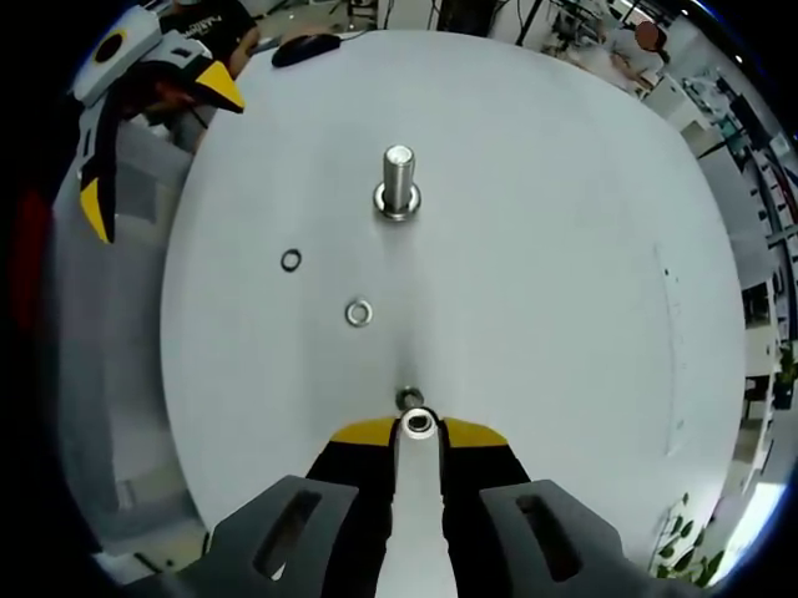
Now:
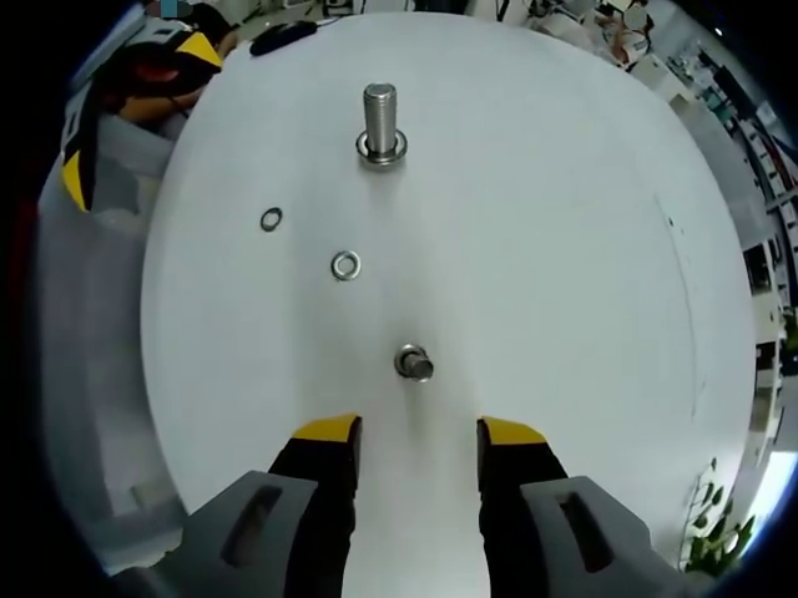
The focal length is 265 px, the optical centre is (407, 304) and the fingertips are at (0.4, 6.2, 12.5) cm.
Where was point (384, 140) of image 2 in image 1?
[400, 197]
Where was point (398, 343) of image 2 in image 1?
[400, 384]
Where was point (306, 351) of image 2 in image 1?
[319, 384]
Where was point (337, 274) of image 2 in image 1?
[350, 320]
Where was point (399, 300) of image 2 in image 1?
[404, 348]
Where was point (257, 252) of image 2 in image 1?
[276, 290]
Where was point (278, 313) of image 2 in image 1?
[295, 348]
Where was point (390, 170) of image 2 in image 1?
[404, 223]
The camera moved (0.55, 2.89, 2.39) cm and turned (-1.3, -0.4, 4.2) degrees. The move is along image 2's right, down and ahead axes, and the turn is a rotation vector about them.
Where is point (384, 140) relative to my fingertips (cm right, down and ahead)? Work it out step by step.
In image 1: (400, 197)
Lens distortion: too large to triangulate
Depth ≈ 14.8 cm
Right of the camera ≈ -1.5 cm
Down from the camera ≈ -10.7 cm
From the fingertips = (right, down, depth) − fingertips = (-1.5, -10.7, 14.8) − (0.4, 6.2, 12.5) = (-1.9, -16.9, 2.3) cm
Is that point where the fingertips would close? no
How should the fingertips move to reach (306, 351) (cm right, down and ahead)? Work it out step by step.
In image 1: (319, 384)
Lens distortion: too large to triangulate
Depth ≈ 15.2 cm
Right of the camera ≈ -6.2 cm
Down from the camera ≈ 2.9 cm
From the fingertips = (right, down, depth) − fingertips = (-6.2, 2.9, 15.2) − (0.4, 6.2, 12.5) = (-6.6, -3.3, 2.7) cm
Is that point where the fingertips would close? no
